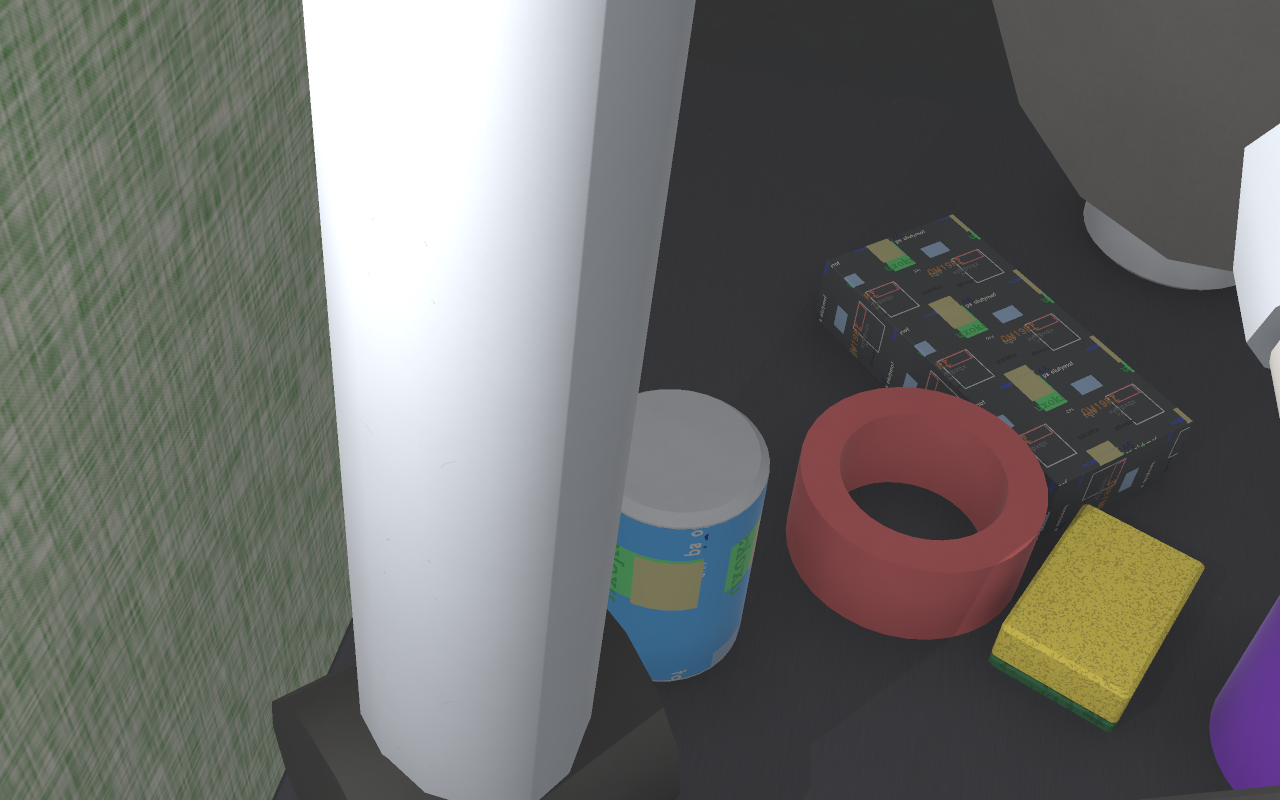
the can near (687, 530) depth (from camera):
55.4 cm
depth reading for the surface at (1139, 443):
69.4 cm
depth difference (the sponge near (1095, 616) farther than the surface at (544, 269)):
35.9 cm
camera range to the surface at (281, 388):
100.1 cm
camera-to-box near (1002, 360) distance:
72.8 cm
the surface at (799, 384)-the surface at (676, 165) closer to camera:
the surface at (799, 384)
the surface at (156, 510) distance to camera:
83.7 cm
